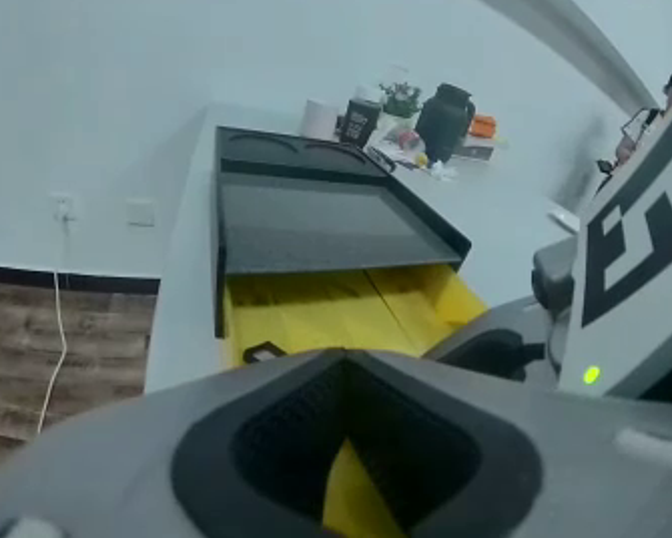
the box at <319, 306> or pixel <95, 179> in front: The box at <319, 306>
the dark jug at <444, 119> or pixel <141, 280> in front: The dark jug at <444, 119>
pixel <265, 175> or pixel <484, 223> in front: Pixel <265, 175>
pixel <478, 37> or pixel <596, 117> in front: Pixel <478, 37>
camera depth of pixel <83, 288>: 104.6 cm
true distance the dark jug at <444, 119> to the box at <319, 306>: 72.3 cm
